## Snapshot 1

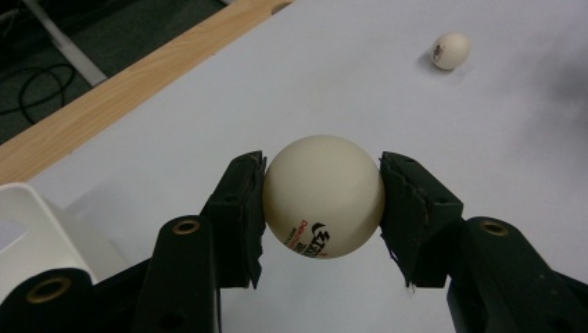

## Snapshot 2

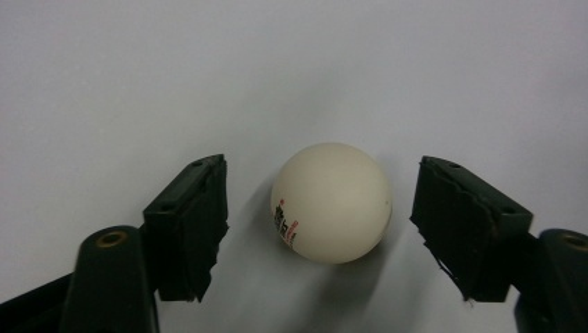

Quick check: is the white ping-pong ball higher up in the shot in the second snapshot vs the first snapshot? no
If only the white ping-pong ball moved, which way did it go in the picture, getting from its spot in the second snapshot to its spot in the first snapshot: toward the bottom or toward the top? toward the top
